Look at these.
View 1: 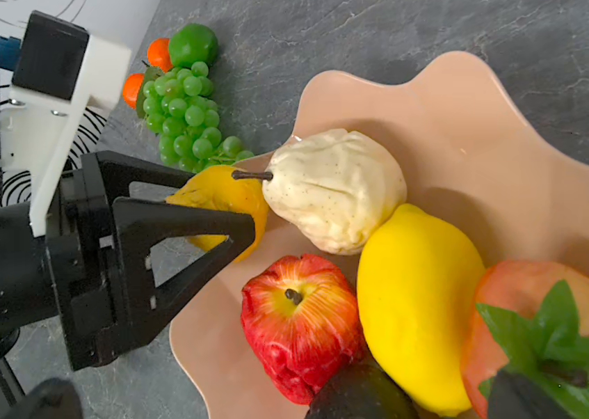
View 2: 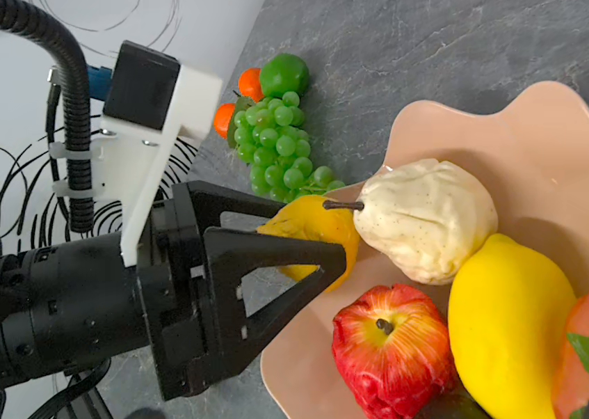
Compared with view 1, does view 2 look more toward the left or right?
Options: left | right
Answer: left
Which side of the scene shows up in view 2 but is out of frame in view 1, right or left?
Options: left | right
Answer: left
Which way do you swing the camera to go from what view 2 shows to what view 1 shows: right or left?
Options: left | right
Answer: right
